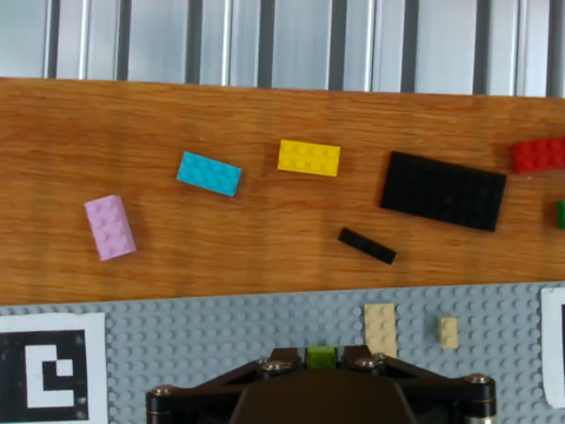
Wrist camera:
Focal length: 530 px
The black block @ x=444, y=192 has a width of 3 centimeters.
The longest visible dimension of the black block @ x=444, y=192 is 6 centimeters.
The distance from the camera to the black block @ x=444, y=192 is 29 centimeters.
